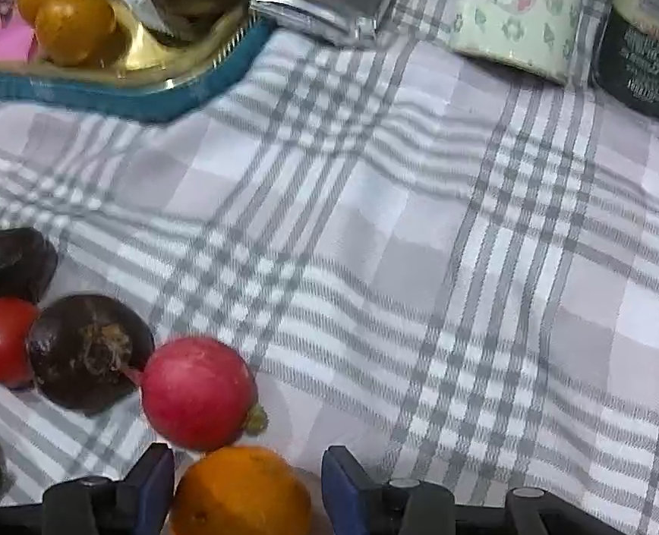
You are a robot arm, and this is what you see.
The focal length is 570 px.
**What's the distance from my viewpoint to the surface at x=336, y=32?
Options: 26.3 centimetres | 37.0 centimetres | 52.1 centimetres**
26.3 centimetres

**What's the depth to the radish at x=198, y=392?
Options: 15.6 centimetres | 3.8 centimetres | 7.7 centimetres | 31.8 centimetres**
15.6 centimetres

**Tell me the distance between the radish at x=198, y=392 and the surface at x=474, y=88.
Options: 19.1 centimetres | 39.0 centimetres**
19.1 centimetres

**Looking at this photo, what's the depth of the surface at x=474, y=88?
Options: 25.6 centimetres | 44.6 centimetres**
25.6 centimetres

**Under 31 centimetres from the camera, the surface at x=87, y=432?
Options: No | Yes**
Yes

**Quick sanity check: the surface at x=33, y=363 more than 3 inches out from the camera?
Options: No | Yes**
Yes

